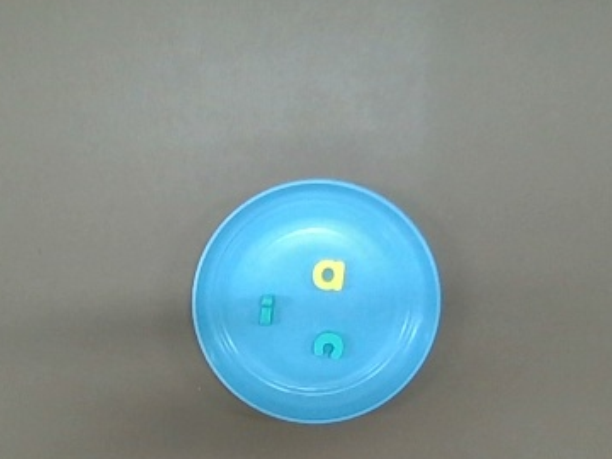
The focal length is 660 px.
Estimate the distance from the camera to the spot at (2, 89). In cm, please. Round it. Answer: 53 cm
Camera-to-spot at (408, 215) range, in cm? Round it. Answer: 55 cm
What's the depth of the spot at (213, 140) in this frame, in cm? Round it. Answer: 54 cm
